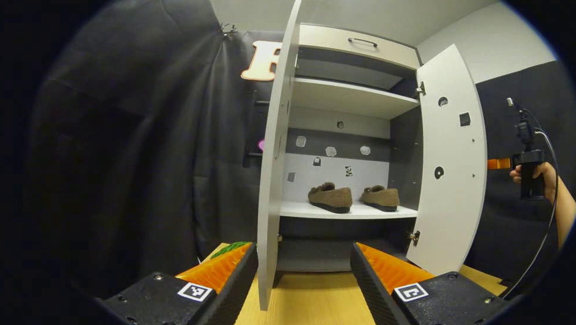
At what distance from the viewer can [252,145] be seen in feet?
2.780

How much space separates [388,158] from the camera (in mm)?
753

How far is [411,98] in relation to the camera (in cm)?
52.6

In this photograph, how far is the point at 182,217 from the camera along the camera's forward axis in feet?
2.161

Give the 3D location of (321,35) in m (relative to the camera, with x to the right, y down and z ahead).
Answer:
(0.108, -0.526, 0.530)

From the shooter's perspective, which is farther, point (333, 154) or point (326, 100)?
point (333, 154)

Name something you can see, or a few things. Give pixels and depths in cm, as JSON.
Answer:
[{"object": "cabinet", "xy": [350, 116], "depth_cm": 76.6}]

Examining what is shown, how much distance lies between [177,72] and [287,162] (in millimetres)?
630

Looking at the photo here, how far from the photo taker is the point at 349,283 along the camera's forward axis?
1.656 ft

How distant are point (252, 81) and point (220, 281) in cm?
93.1

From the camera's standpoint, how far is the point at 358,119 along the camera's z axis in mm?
764

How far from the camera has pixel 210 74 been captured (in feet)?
2.654

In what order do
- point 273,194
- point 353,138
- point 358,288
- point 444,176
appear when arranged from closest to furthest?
1. point 273,194
2. point 444,176
3. point 358,288
4. point 353,138

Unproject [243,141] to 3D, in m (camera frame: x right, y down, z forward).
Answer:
(-0.209, -0.109, 0.851)

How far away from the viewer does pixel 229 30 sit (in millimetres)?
855

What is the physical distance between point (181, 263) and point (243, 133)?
722 mm

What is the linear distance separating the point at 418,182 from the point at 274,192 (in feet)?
1.652

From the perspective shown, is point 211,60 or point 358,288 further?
point 211,60
